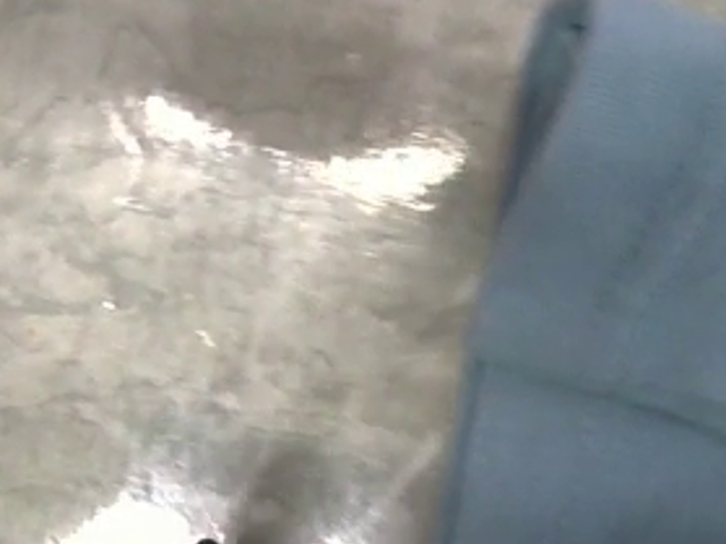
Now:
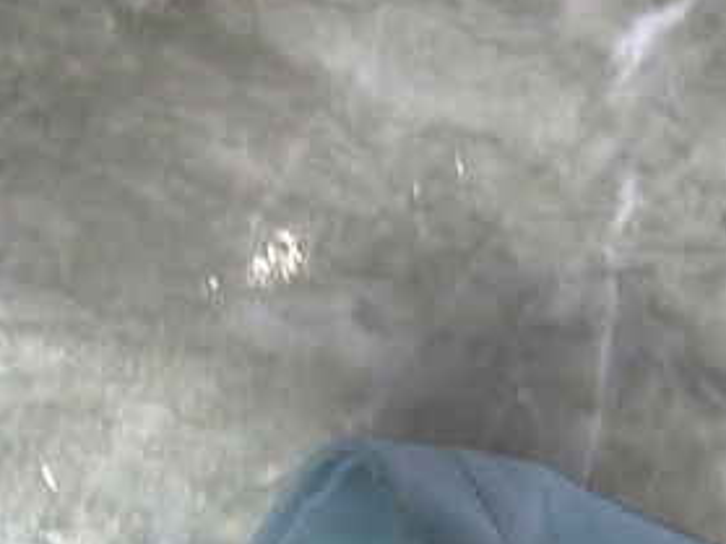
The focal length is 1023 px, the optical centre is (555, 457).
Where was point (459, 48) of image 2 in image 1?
out of view
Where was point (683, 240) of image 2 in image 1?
out of view
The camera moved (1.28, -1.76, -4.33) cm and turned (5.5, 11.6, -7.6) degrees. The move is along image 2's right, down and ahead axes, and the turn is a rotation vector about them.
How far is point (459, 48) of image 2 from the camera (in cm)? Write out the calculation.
In image 1: out of view, so can't triangulate
Estimated depth ≈ 18.7 cm
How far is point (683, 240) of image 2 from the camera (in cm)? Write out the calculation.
In image 1: out of view, so can't triangulate
Estimated depth ≈ 20.1 cm
